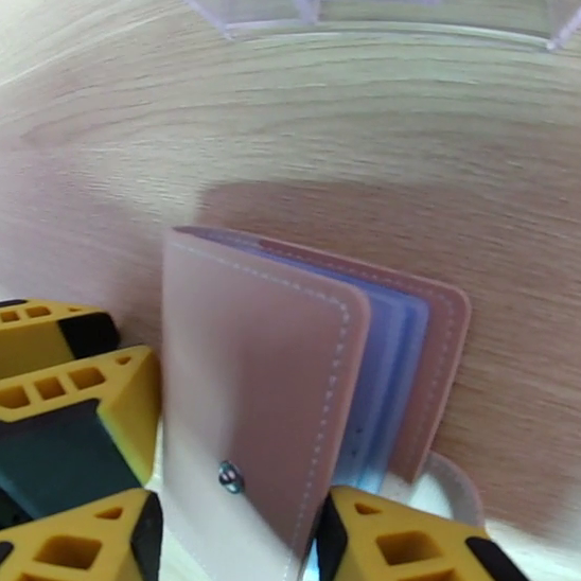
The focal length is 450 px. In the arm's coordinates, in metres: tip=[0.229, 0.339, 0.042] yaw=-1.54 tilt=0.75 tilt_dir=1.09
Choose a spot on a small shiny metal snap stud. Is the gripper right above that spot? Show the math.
Small shiny metal snap stud: at (230, 474)
Spot straight below the gripper: (255, 498)
Offset right in the picture ~ -0.008 m
Offset up in the picture ~ 0.003 m
Picture right, in the arm's axes = (cos(yaw), sin(yaw)) = (cos(-1.54), sin(-1.54)) = (0.031, -1.000)
Picture up, in the arm's axes = (-sin(yaw), cos(yaw)) = (1.000, 0.031)
Move = offset right * picture right + offset up * picture up = -0.008 * (0.031, -1.000) + 0.003 * (1.000, 0.031) = (0.003, 0.008) m
Goal = tip + move = (0.229, 0.339) + (0.003, 0.008) = (0.232, 0.347) m
Distance to move = sqrt(0.003**2 + 0.008**2) = 0.009 m
Lined up (within 0.02 m)? 0.009 < 0.02, so yes
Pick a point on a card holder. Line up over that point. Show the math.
Card holder: at (262, 376)
Spot straight below the gripper: (255, 498)
Offset right in the picture ~ 0.001 m
Offset up in the picture ~ 0.031 m
Picture right, in the arm's axes = (cos(yaw), sin(yaw)) = (cos(-1.54), sin(-1.54)) = (0.031, -1.000)
Picture up, in the arm's axes = (-sin(yaw), cos(yaw)) = (1.000, 0.031)
Move = offset right * picture right + offset up * picture up = 0.001 * (0.031, -1.000) + 0.031 * (1.000, 0.031) = (0.031, 0.000) m
Goal = tip + move = (0.229, 0.339) + (0.031, 0.000) = (0.260, 0.339) m
Distance to move = sqrt(0.031**2 + 0.000**2) = 0.031 m
Already lined up (within 0.02 m)? 0.031 >= 0.02, so no
